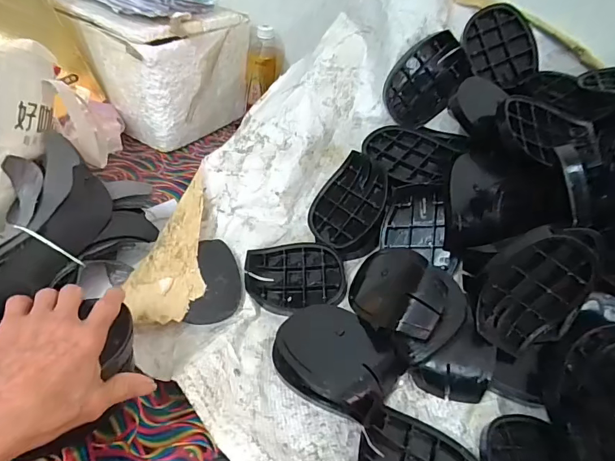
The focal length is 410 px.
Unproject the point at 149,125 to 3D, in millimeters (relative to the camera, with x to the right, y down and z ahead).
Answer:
(-281, -187, 724)

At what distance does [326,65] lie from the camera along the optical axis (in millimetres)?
627

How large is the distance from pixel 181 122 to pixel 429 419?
615 mm

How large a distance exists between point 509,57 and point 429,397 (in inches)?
18.75

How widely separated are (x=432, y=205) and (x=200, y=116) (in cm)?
48.5

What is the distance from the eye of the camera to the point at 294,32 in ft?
2.57

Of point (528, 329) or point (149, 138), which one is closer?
point (528, 329)

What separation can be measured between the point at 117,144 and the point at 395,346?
598 mm

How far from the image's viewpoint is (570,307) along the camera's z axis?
16.67 inches

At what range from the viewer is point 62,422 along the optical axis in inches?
10.70

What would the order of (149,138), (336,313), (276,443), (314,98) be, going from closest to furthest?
(276,443)
(336,313)
(314,98)
(149,138)

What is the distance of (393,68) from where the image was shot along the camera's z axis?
2.005 ft

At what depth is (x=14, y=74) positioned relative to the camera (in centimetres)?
45.9

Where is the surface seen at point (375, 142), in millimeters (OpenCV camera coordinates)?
(92, -121, 570)

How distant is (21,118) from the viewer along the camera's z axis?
0.48m

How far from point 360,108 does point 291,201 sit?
191 millimetres

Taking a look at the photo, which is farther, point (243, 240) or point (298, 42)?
point (298, 42)

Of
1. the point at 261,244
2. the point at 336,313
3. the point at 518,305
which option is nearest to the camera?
the point at 518,305

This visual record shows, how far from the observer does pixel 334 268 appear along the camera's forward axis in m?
0.50

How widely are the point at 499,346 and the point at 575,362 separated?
68 millimetres

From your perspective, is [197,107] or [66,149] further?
[197,107]

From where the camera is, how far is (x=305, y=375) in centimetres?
43.6

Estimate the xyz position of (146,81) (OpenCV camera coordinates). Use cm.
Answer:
(-26.7, -24.7, 67.3)
